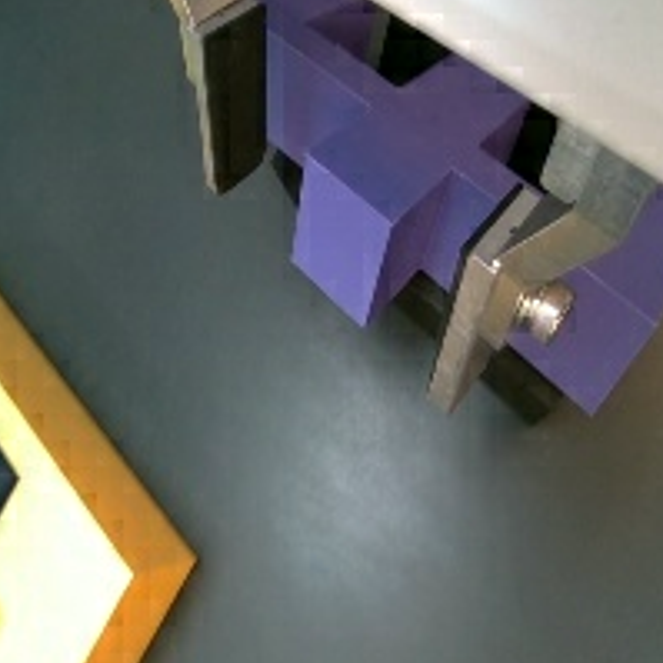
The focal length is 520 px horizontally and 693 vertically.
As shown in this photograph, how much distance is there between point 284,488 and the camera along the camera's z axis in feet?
0.758

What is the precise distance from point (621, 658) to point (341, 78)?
0.185 meters

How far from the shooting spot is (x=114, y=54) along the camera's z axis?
0.294 meters

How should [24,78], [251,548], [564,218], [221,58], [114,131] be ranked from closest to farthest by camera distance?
[564,218] < [221,58] < [251,548] < [114,131] < [24,78]

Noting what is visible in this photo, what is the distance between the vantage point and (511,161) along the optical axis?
0.728 ft

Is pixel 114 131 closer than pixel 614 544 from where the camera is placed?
No

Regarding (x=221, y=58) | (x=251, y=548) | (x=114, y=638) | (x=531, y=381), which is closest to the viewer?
(x=221, y=58)

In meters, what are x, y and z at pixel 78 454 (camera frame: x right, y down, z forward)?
(-0.110, 0.040, 0.219)

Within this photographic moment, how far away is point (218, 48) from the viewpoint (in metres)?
0.142

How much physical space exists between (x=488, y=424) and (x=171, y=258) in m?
0.163

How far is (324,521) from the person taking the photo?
225mm

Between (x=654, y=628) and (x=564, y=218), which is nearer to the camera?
(x=564, y=218)

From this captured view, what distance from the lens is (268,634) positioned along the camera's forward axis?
22.2 centimetres

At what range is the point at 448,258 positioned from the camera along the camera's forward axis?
174 mm

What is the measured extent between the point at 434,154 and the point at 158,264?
0.159m

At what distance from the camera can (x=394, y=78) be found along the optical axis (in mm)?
238

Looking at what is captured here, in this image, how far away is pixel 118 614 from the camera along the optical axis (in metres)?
0.187

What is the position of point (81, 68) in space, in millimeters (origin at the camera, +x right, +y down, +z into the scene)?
(-146, -115, 299)

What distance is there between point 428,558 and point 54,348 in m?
0.207

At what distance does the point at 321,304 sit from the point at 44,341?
15.5cm

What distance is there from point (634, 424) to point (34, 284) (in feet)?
0.970

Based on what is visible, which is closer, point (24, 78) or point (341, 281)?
point (341, 281)

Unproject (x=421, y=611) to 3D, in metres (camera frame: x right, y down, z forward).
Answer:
(0.036, 0.085, 0.210)
